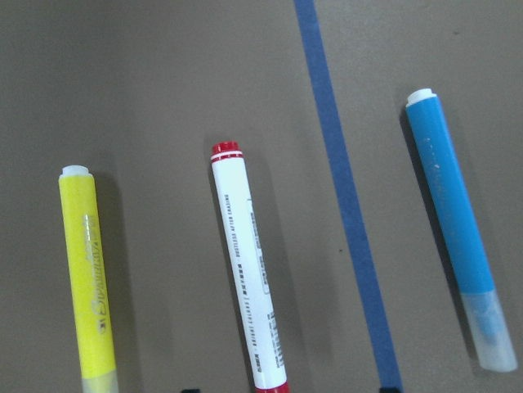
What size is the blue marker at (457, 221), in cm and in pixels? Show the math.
Physical span ≈ 13.3 cm
Endpoints: (419, 90), (501, 371)
Span in the image = √((501 - 419)² + (371 - 90)²) = 293 px
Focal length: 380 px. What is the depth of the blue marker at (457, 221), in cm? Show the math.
Distance from the camera = focal length × physical span / span in the image = 380 × 13.3 / 293 = 17.2 cm
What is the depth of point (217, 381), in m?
0.182
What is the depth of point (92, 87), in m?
0.196
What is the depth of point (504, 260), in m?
0.183
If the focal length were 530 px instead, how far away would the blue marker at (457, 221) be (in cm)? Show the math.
Distance from the camera = focal length × physical span / span in the image = 530 × 13.3 / 293 = 24.1 cm
